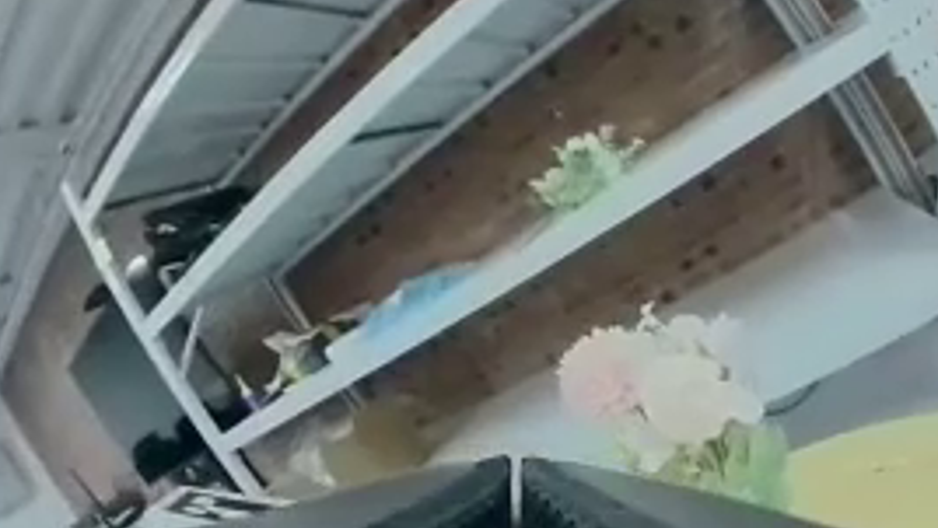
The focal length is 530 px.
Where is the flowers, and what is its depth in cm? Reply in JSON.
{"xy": [666, 382], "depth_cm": 24.0}
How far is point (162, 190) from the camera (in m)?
1.628
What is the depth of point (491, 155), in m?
1.605
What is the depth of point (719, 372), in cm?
24.6
